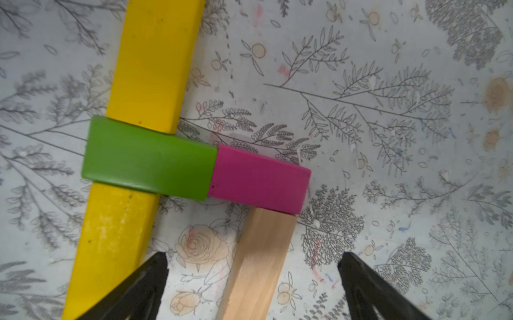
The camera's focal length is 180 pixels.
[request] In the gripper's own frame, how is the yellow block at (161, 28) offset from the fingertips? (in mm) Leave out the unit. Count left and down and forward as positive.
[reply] +45, -102, +40
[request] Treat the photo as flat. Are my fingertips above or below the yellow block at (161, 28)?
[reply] below
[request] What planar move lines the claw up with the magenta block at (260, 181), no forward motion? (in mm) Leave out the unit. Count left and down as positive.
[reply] -3, -28
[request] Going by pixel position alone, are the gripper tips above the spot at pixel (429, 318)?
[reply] yes
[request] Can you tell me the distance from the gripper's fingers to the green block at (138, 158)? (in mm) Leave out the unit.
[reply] 79
